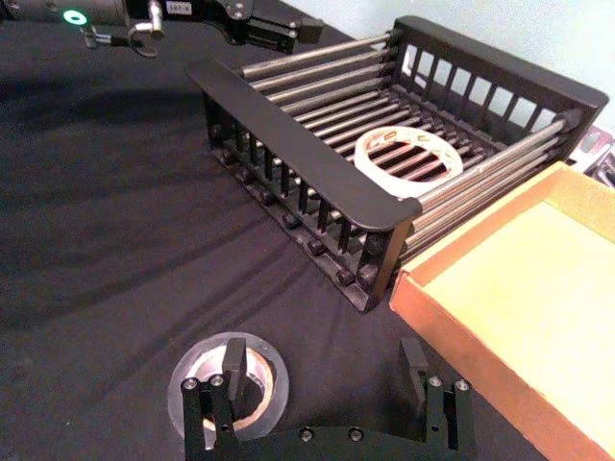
Operator: i need the depth for pixel column 421, row 169
Robot: 13.3 in
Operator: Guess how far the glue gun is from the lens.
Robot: I don't see a glue gun.
Operator: How long would a straight line from pixel column 357, row 232 to pixel column 432, row 269 be?
Robot: 2.5 in
